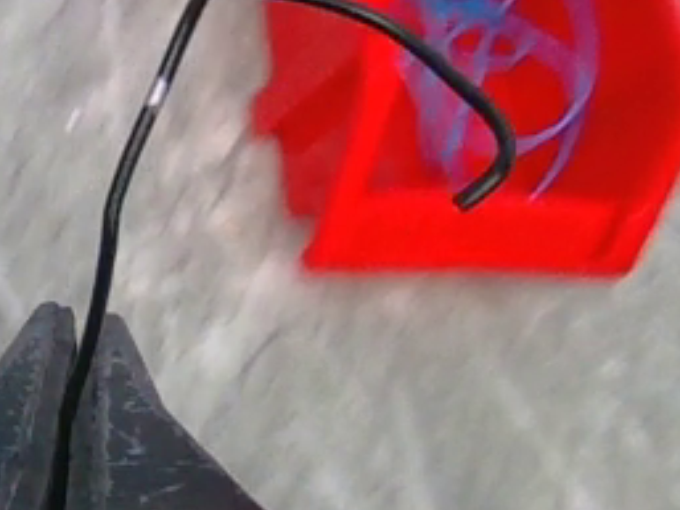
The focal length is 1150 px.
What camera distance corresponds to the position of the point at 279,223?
371mm

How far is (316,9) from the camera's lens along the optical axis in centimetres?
33.9

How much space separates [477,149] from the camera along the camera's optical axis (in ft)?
1.32

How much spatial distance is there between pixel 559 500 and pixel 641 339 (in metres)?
0.07

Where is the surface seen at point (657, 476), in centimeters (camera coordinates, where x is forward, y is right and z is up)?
(42.0, 10.5, -7.5)

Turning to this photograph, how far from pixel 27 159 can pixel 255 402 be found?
0.330 feet

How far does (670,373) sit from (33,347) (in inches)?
13.72

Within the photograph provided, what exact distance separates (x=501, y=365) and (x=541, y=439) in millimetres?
27

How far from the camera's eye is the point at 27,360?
11.8 centimetres

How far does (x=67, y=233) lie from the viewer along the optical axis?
0.33 m

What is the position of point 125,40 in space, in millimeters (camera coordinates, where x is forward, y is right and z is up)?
(362, -70, 69)

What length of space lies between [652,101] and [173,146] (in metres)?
0.15

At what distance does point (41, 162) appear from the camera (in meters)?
0.34

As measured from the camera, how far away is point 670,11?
37.2 cm

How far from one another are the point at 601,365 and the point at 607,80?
0.10m

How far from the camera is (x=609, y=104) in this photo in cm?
39.2

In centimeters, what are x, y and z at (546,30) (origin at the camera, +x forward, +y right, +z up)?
(41.1, 6.9, 7.8)

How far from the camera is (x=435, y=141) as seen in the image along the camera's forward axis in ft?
1.30
